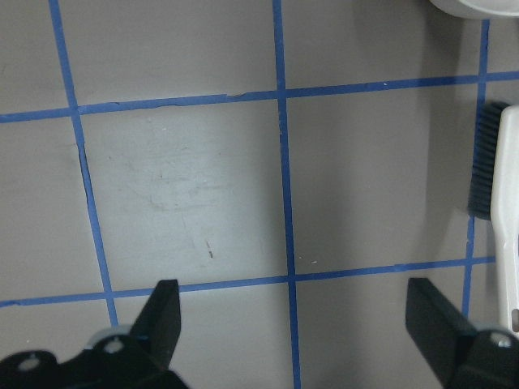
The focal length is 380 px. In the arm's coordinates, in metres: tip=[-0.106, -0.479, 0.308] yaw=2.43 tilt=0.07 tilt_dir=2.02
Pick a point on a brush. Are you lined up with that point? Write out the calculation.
Brush: at (503, 203)
Spot straight below the gripper: (264, 166)
Error right in the image: about 0.268 m
Error up in the image: about -0.041 m
Image right, in the arm's axes = (cos(yaw), sin(yaw)) = (cos(2.43), sin(2.43)) = (-0.757, 0.653)
Image up, in the arm's axes = (-sin(yaw), cos(yaw)) = (-0.653, -0.757)
Move = error right * image right + error up * image up = 0.268 * (-0.757, 0.653) + (-0.041) * (-0.653, -0.757) = (-0.176, 0.206) m
Target = tip + move = (-0.106, -0.479) + (-0.176, 0.206) = (-0.282, -0.273) m
Length of the move = sqrt((-0.176)^2 + 0.206^2) = 0.271 m
Lined up (within 0.02 m)? 0.271 >= 0.02, so no
